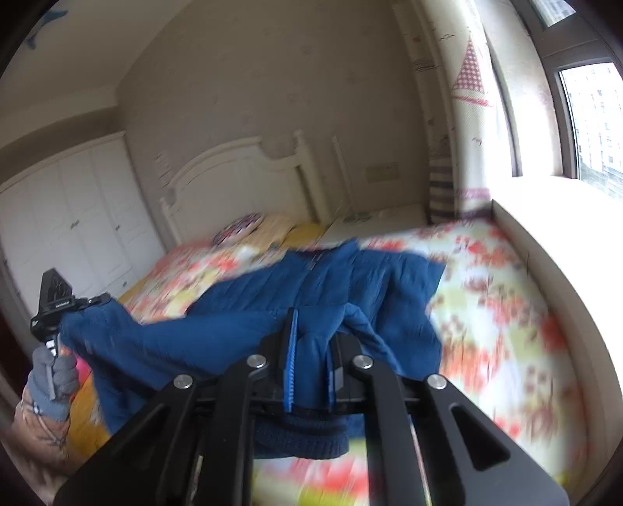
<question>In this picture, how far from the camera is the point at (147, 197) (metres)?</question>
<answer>2.10</answer>
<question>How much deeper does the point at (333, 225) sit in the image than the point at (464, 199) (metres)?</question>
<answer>0.83</answer>
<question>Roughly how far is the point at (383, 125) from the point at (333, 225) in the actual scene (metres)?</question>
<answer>0.61</answer>
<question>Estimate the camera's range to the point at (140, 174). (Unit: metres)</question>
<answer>1.99</answer>
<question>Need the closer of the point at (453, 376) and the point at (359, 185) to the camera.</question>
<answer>point at (453, 376)</answer>
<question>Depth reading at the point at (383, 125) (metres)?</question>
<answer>1.07</answer>
